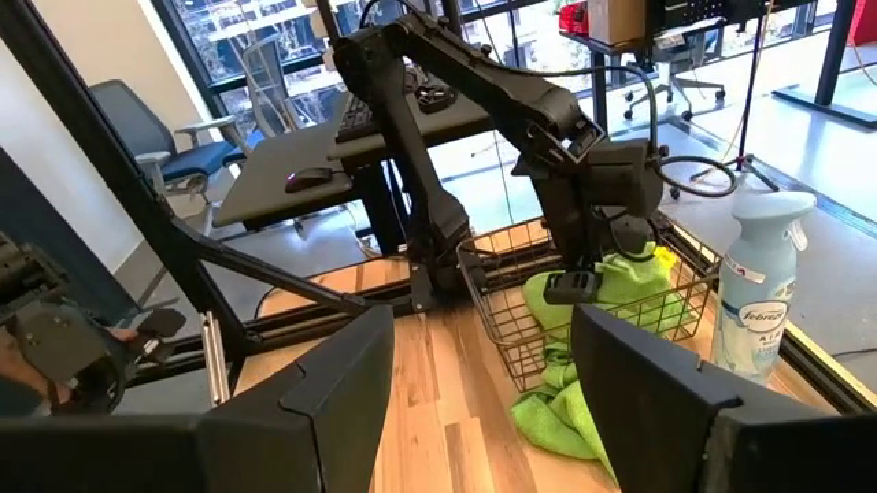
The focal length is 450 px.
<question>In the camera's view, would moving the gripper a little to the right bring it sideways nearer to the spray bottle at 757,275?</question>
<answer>Yes</answer>
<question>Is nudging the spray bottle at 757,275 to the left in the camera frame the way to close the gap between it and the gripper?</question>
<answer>Yes</answer>
